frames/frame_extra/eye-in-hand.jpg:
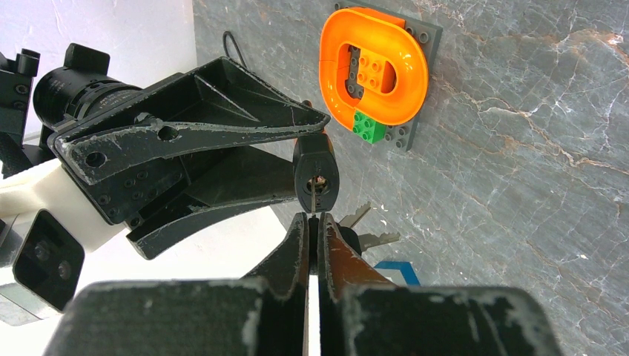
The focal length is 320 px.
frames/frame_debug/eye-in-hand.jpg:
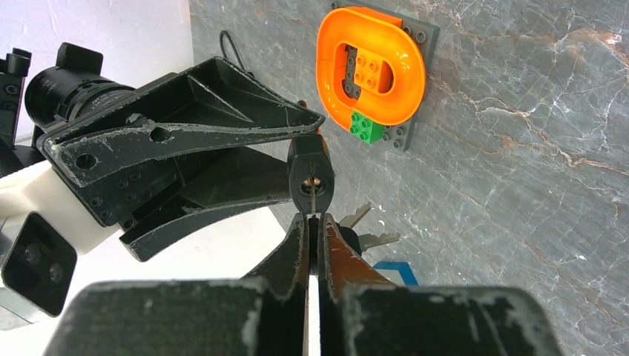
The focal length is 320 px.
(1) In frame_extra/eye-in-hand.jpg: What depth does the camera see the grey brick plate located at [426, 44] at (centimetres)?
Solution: Roughly 27.7 centimeters
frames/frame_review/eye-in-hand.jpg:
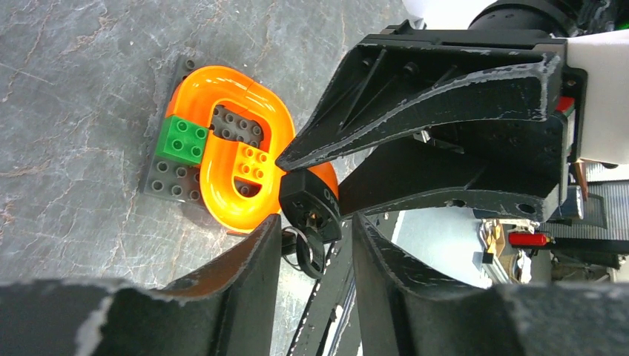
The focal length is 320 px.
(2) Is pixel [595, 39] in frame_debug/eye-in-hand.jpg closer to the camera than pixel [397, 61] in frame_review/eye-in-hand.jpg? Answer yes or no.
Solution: No
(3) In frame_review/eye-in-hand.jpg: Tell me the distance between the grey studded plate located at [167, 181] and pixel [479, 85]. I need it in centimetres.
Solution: Roughly 23.8 centimeters
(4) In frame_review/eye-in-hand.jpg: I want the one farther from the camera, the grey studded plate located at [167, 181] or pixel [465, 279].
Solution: Pixel [465, 279]
